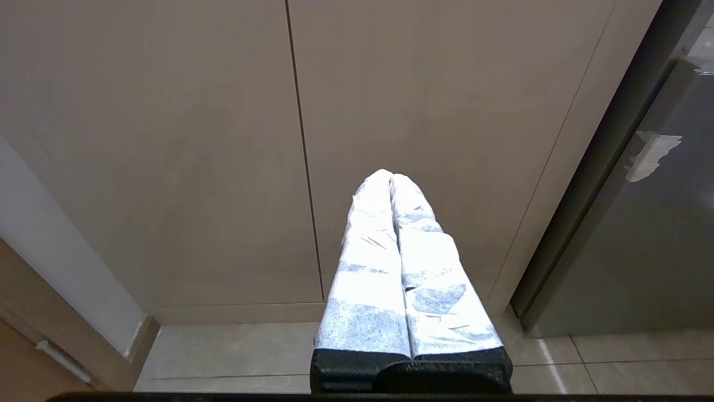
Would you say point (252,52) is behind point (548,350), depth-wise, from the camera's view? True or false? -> False.
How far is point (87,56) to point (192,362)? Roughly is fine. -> I get 83 cm.
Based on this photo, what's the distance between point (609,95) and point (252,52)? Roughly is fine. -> approx 59 cm
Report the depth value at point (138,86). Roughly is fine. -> Roughly 57 cm from the viewpoint.
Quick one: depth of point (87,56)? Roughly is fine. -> Somewhere near 53 cm.
